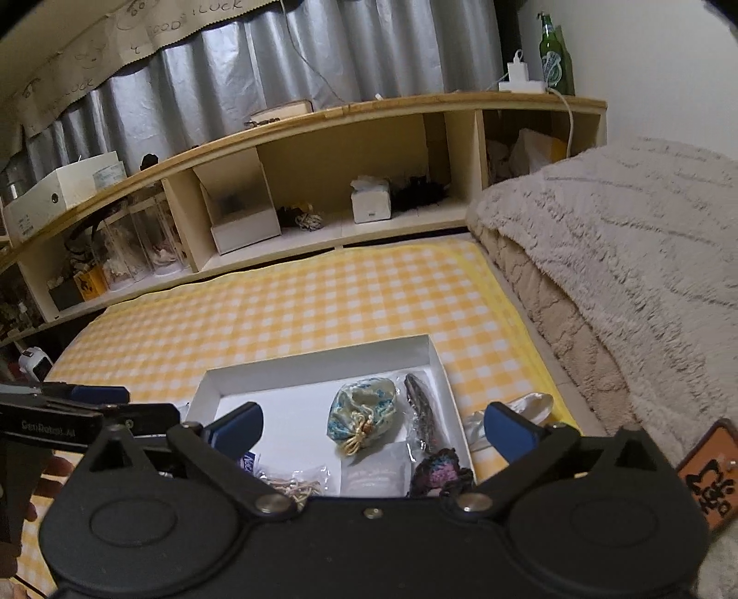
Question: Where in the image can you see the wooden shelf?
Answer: (x=323, y=184)

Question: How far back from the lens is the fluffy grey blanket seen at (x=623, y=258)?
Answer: 30.9cm from the camera.

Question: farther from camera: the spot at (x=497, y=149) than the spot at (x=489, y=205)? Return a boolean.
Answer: True

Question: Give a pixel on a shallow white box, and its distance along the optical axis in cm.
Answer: (x=323, y=360), 44.0cm

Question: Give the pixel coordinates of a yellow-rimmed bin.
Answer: I can't see the yellow-rimmed bin here.

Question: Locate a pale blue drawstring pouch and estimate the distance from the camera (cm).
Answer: (x=365, y=413), 34.7cm

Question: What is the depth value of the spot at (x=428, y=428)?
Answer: Depth: 34.6cm.

